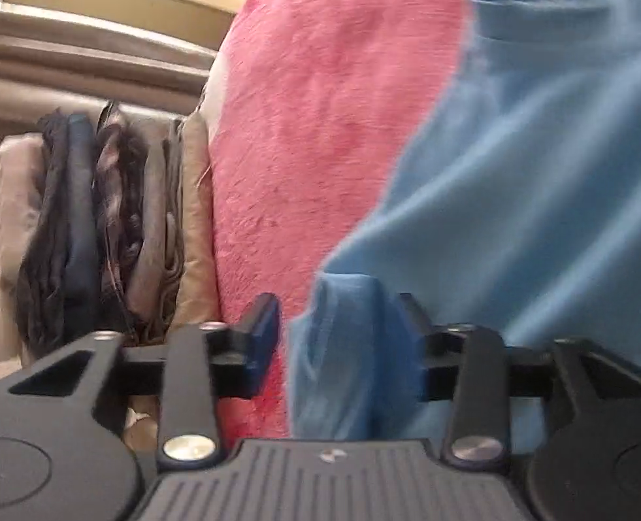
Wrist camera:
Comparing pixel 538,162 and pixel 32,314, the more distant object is pixel 32,314.
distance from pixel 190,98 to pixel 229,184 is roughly 120.6 cm
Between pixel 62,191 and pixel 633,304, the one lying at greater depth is pixel 62,191.
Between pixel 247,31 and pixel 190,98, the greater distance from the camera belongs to pixel 190,98.
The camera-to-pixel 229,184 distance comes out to 35.6 cm.
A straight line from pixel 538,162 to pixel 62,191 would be 40.0 cm long.
